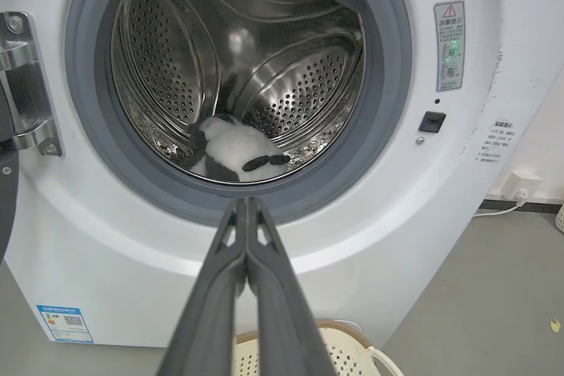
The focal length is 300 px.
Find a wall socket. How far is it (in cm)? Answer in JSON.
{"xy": [522, 180], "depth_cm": 94.4}
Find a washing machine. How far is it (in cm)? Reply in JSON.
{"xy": [49, 79], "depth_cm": 28.8}
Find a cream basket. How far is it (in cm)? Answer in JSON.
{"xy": [355, 354], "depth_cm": 46.0}
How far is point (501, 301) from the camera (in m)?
0.719
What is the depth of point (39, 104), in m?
0.297
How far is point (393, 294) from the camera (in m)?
0.447
